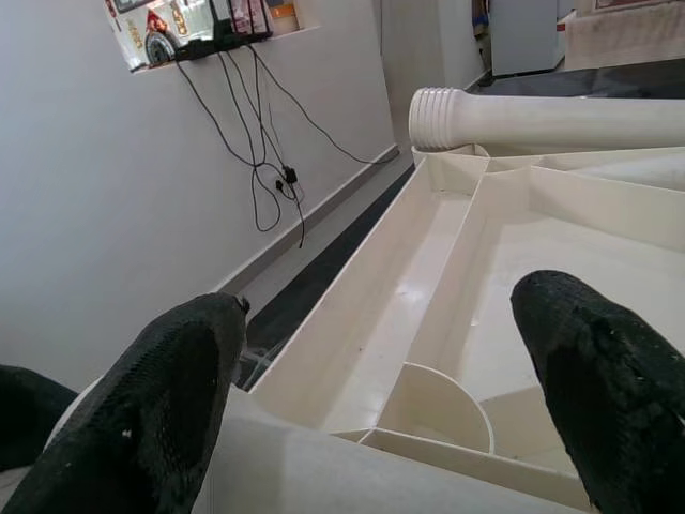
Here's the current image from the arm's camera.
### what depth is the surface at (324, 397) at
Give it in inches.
7.5 inches

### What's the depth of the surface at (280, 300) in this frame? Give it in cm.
28.2 centimeters

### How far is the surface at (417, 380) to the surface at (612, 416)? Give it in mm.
97 millimeters

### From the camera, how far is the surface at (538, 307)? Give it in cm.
9.0 centimeters

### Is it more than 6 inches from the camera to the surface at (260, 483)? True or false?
False

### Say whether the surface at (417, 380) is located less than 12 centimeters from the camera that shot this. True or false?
False

